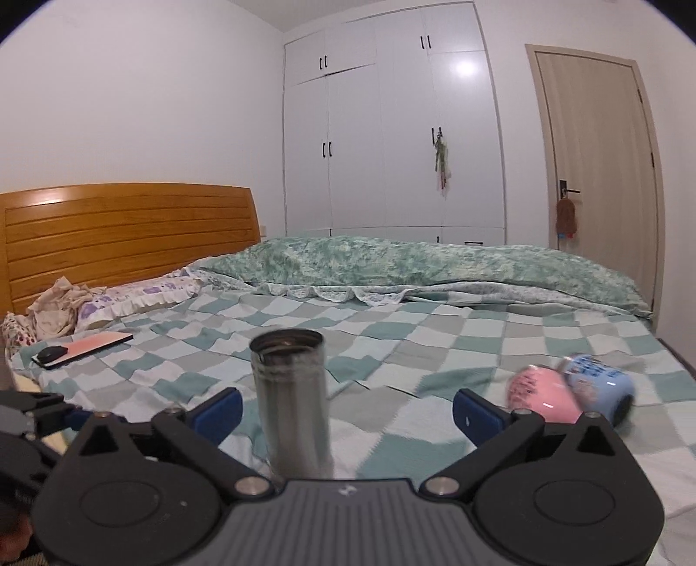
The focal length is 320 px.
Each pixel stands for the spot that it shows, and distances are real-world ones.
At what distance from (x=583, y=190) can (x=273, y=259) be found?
1960 millimetres

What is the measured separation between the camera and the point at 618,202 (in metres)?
1.50

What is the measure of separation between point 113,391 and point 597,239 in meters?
2.44

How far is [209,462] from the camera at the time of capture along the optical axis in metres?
0.07

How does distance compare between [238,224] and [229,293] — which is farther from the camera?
[238,224]

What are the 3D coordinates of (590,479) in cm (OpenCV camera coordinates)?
(5.2, 3.6, 4.9)

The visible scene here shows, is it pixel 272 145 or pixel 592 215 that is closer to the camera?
pixel 592 215

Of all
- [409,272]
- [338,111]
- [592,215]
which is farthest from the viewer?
[338,111]

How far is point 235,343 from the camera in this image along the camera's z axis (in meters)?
0.70

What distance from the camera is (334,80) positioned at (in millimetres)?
2138

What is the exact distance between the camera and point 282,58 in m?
2.25

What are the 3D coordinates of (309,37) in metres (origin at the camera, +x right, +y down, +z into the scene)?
(-0.369, -2.487, 2.103)

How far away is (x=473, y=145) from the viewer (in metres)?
1.86

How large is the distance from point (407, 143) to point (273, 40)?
1.69m

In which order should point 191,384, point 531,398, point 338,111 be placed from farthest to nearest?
point 338,111 → point 191,384 → point 531,398

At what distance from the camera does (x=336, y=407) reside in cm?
42.0

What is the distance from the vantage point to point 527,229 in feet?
6.07

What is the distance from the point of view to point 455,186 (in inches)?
78.46

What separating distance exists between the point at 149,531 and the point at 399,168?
2.38m

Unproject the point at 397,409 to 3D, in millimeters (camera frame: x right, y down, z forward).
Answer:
(63, 127, 417)

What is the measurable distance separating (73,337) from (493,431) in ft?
3.68

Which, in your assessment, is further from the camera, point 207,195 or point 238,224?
point 238,224

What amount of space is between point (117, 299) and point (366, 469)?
3.608ft
